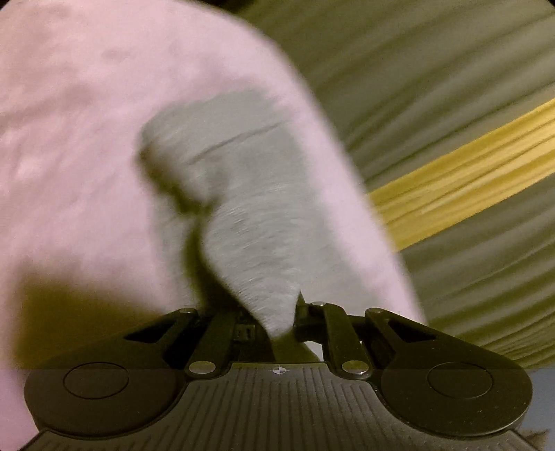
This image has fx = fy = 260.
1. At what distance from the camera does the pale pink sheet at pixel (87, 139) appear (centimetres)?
The depth is 14.5 cm.
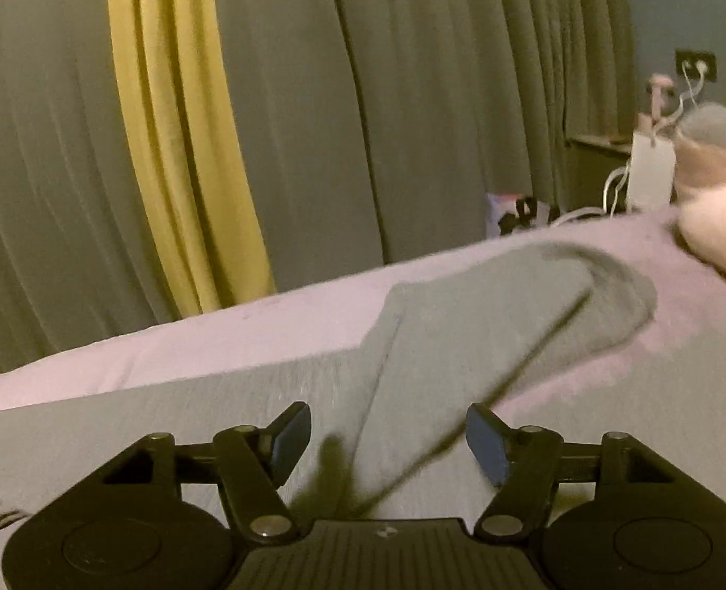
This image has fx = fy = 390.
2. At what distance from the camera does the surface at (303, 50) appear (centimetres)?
The depth is 85.1 cm.
